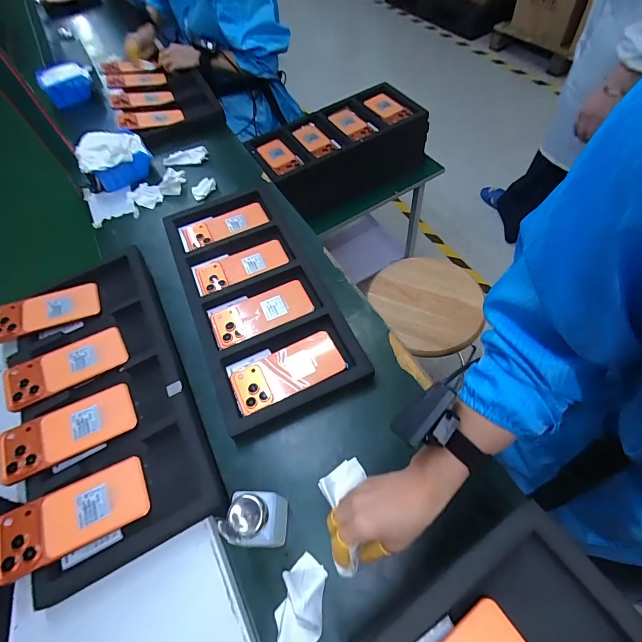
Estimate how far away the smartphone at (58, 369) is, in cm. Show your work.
Opposite edges: (5, 394), (125, 344)
Physical span across the view ≈ 20.1 cm
Apparent span = √((125 - 5)² + (394 - 344)²) = 130 px
Focal length ≈ 360 px
Distance from the camera = focal length × physical span / apparent span = 360 × 20.1 / 130 = 55.7 cm
